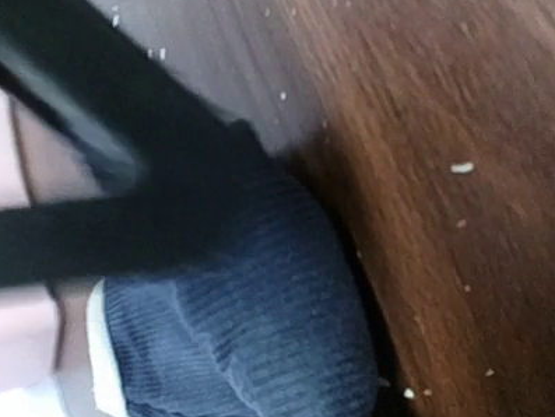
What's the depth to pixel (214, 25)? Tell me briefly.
Seen from the camera, pixel (214, 25) lies at a depth of 124 millimetres.
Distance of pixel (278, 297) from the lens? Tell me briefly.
The distance from the camera to pixel (278, 297) is 76 millimetres.
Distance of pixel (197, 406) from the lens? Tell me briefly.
The estimated depth of pixel (197, 406) from the camera is 120 millimetres.
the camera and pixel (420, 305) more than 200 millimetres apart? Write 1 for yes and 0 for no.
0
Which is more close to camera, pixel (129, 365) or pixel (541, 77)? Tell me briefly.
For pixel (129, 365) versus pixel (541, 77), closer to the camera is pixel (541, 77).
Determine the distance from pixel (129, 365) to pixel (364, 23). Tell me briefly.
As the crow flies, pixel (129, 365) to pixel (364, 23) is 118 millimetres.
